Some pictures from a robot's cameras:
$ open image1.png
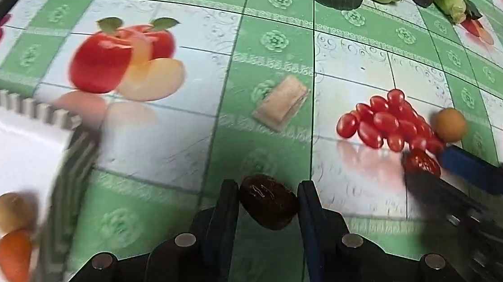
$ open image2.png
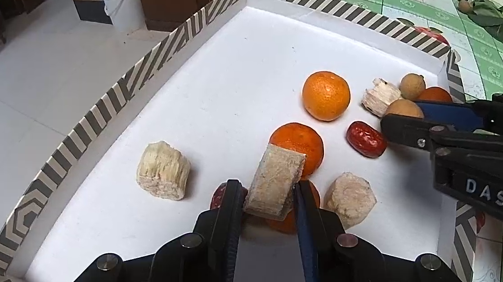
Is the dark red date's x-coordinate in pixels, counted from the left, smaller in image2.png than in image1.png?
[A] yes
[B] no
[B] no
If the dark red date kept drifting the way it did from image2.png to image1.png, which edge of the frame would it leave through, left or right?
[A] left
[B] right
[A] left
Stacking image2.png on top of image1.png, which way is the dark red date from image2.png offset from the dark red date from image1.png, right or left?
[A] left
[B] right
[B] right
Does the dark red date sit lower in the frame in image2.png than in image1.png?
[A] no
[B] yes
[A] no
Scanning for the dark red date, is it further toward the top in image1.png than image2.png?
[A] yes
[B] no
[B] no
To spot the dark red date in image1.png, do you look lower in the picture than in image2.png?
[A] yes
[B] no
[A] yes
